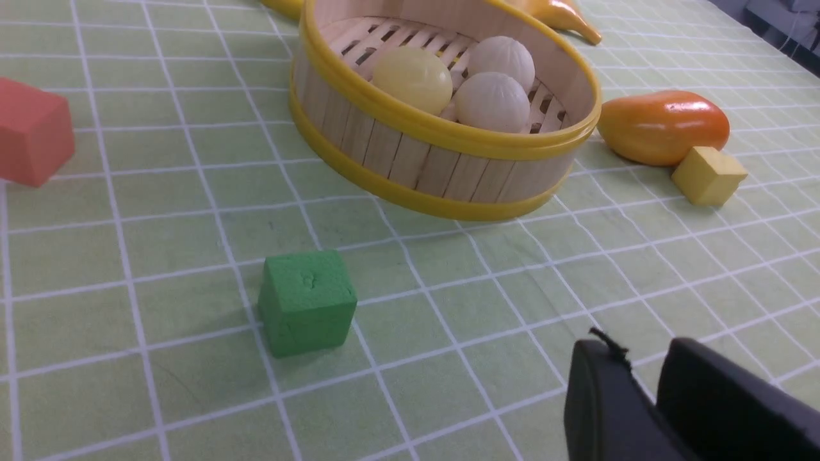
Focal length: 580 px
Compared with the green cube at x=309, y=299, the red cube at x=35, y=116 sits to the left in the photo.
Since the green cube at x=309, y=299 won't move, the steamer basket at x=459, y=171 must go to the left in the image to meet it.
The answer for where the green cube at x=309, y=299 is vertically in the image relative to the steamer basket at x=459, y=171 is down.
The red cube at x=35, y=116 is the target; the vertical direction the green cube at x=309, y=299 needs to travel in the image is up.
